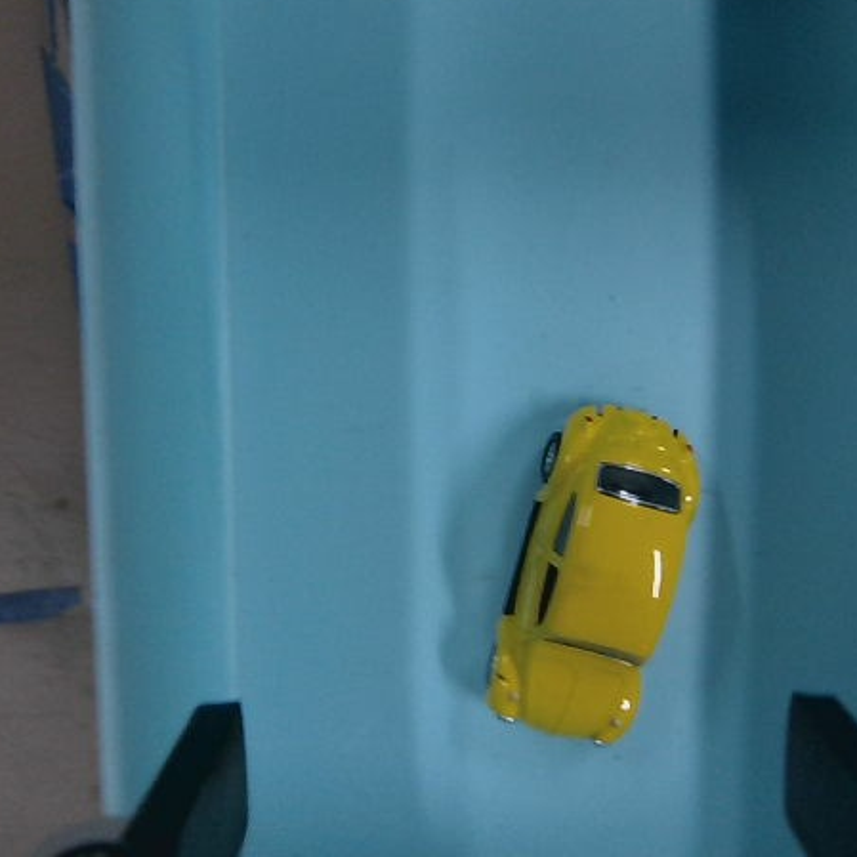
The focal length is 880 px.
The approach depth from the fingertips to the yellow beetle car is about 3.8 in.
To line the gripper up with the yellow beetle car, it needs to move 1.3 in to the right.
